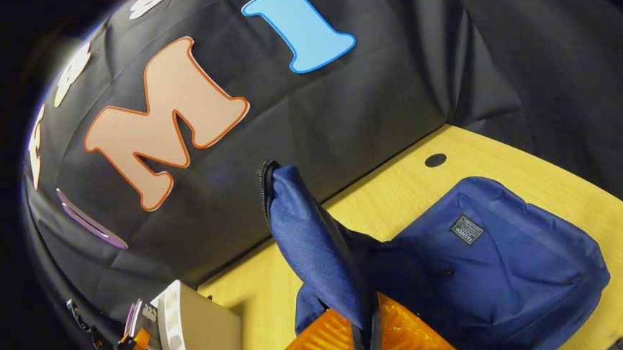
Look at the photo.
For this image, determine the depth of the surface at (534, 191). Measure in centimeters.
24.2

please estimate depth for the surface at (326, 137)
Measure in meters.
0.503

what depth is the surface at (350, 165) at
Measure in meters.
0.539

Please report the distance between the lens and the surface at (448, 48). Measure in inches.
17.2

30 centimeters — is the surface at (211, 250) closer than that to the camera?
nope

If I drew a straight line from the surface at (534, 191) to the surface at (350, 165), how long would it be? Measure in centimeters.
39.7

